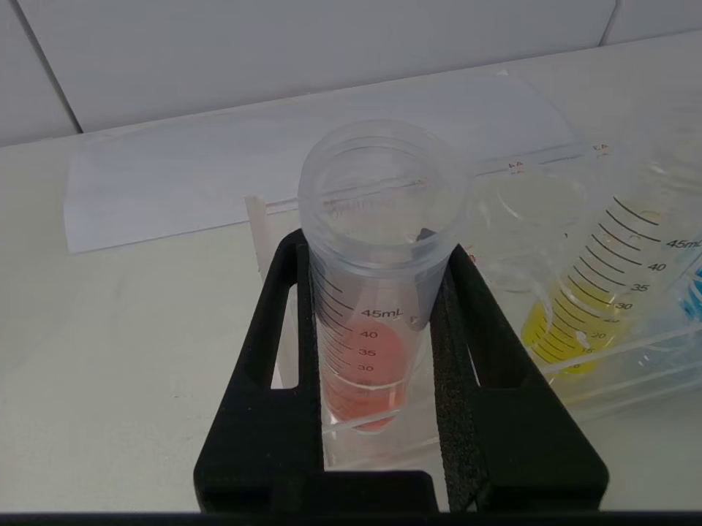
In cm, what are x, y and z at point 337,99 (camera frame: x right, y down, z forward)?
(-1.0, -11.3, 32.6)

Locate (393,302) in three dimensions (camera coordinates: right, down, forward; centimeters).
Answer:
(0.9, 0.9, 10.4)

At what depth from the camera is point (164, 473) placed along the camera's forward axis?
0.175 meters

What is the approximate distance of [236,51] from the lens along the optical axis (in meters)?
0.302

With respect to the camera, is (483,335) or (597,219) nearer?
(483,335)

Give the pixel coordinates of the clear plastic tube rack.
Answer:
(670, 351)

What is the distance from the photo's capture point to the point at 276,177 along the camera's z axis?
0.904ft

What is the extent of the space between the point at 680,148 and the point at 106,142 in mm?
300

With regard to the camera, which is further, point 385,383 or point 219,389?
point 219,389

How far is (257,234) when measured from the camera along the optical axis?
0.246 m

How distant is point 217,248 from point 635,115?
28.4 cm

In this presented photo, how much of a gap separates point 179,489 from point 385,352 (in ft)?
0.355

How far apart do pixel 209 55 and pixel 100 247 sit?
144 millimetres

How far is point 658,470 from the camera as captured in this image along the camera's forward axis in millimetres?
180

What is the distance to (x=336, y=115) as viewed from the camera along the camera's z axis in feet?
1.030

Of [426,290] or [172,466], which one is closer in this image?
[426,290]

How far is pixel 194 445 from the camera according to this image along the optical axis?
0.181 meters

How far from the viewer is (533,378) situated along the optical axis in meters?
0.080
